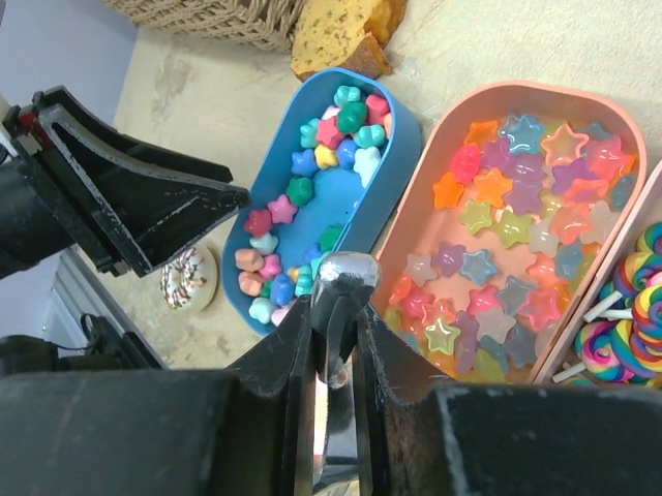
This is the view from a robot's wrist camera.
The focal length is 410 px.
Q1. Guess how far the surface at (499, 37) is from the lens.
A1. The camera is 24.8 cm from the surface at (499, 37).

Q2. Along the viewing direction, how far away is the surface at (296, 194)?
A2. About 31.5 cm.

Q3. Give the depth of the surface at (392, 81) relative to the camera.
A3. Somewhere near 29.5 cm.

